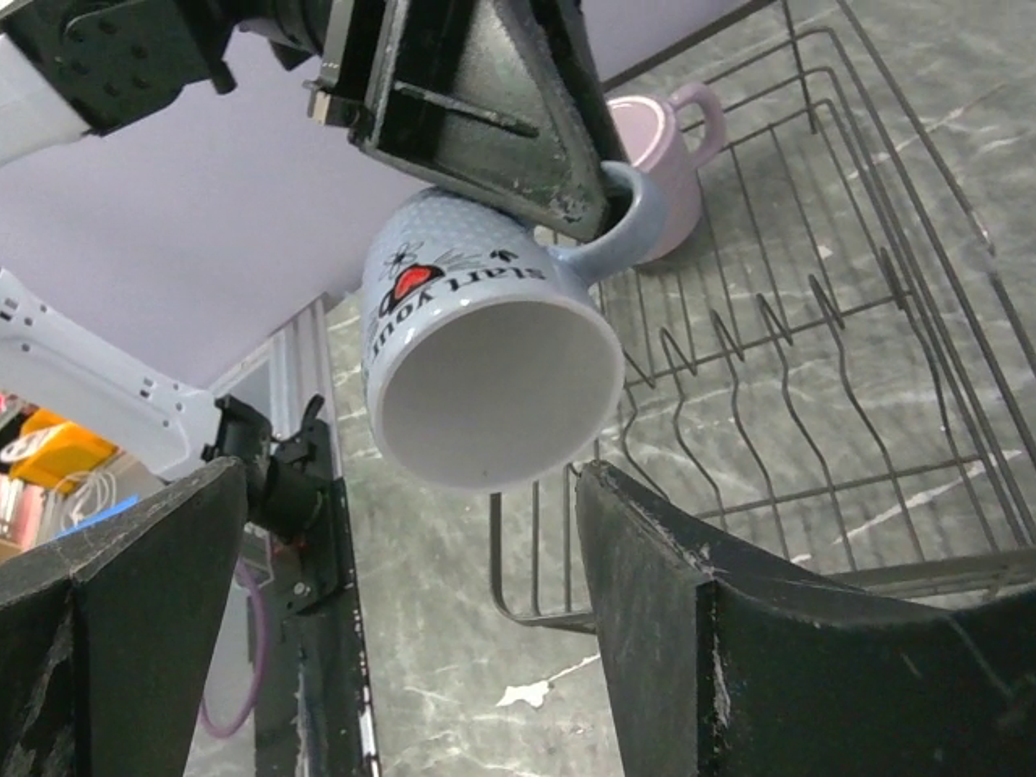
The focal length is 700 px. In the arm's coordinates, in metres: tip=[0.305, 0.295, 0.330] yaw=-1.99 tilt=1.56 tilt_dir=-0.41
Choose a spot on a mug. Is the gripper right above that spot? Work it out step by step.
Mug: at (494, 368)
Spot straight below the gripper: (794, 750)
Offset right in the picture ≈ 0.001 m
Offset up in the picture ≈ 0.053 m
Picture right, in the arm's axes = (cos(yaw), sin(yaw)) = (cos(-1.99), sin(-1.99)) = (-0.407, -0.913)
Picture up, in the arm's axes = (-sin(yaw), cos(yaw)) = (0.913, -0.407)
Move = offset right × picture right + offset up × picture up = 0.001 × (-0.407, -0.913) + 0.053 × (0.913, -0.407) = (0.048, -0.022) m
Target = tip + move = (0.305, 0.295) + (0.048, -0.022) = (0.353, 0.273) m
Length of the move = √(0.048² + (-0.022)²) = 0.053 m
Lined up (within 0.02 m)? 0.053 ≥ 0.02, so no
